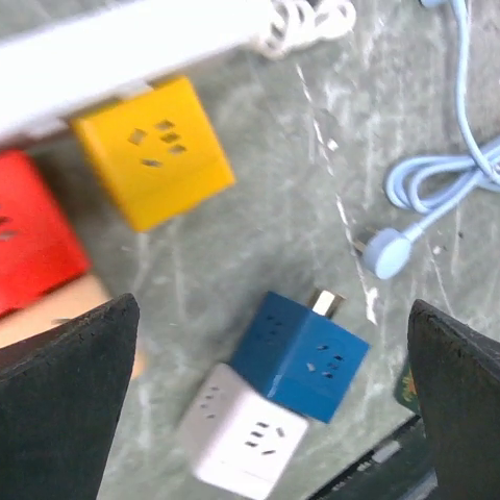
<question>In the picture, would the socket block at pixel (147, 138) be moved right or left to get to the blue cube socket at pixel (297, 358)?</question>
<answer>right</answer>
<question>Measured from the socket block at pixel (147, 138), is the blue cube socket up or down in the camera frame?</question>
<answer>down</answer>
